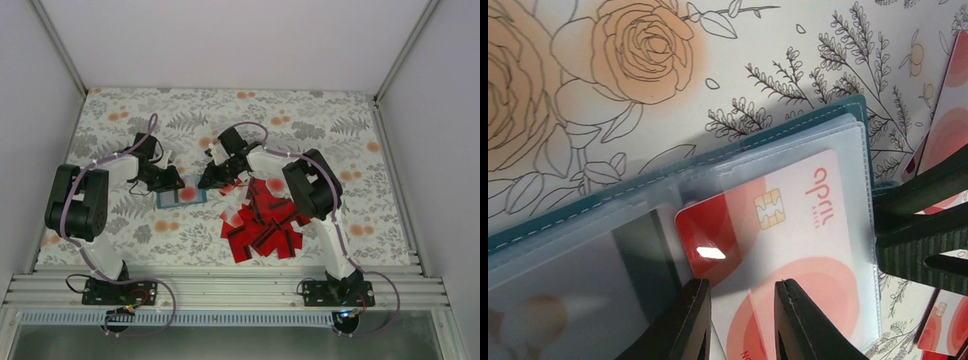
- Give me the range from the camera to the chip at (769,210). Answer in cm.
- 10.0 cm
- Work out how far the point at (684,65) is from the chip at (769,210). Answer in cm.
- 4.9 cm
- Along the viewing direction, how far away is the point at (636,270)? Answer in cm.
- 8.9 cm
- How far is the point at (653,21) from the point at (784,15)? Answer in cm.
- 4.3 cm
